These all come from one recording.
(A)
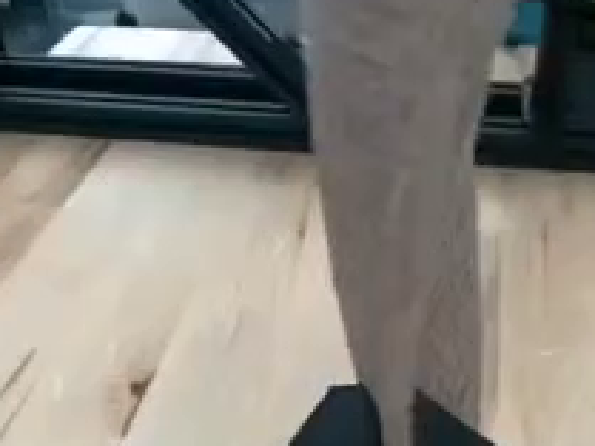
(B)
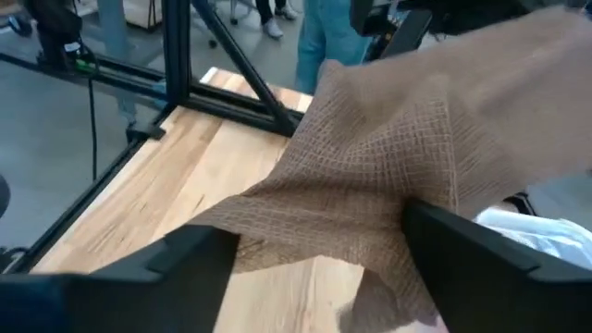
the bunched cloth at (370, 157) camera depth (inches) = 4
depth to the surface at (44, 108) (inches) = 61
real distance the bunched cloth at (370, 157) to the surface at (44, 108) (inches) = 78
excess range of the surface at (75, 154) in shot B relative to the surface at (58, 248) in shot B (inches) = 41
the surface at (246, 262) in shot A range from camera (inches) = 17
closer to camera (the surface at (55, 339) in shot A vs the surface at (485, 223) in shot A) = surface at (55, 339) in shot A
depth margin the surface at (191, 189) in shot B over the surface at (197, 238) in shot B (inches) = 15
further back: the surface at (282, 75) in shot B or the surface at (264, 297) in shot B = surface at (282, 75) in shot B
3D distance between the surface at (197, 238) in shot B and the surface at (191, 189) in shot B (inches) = 16
